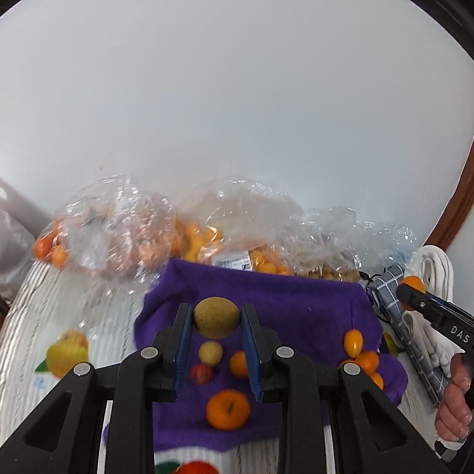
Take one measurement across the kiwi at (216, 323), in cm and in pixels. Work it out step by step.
Actual size ≈ 2.3 cm
Opposite edges: (216, 296), (216, 338)
Apparent size = 338 - 296 = 42 px
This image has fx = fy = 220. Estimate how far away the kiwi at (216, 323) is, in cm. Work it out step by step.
Distance = focal length * actual size / apparent size = 220 * 2.3 / 42 = 12.0 cm
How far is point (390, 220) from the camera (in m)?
0.411
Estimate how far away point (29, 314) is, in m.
0.210
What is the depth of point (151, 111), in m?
0.271
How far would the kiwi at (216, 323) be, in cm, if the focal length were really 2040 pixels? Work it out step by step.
Distance = focal length * actual size / apparent size = 2040 * 2.3 / 42 = 111.7 cm
